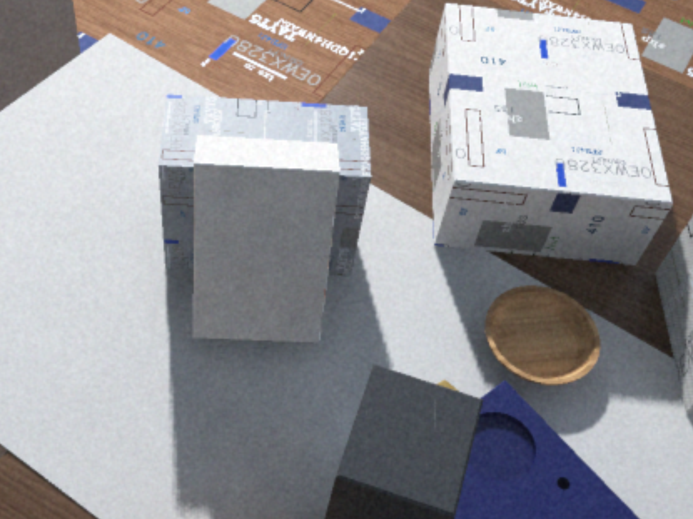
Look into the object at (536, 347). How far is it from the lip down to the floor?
~0.8 cm
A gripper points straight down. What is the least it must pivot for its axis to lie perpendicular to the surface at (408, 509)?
~89 deg
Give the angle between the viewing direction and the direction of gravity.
~38 deg
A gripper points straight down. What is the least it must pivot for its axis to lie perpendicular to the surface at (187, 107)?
~0 deg
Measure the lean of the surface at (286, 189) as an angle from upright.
~17 deg
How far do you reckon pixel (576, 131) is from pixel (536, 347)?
~10.6 cm
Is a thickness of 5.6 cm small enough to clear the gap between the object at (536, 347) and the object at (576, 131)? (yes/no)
No
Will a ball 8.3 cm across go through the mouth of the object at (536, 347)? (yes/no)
No
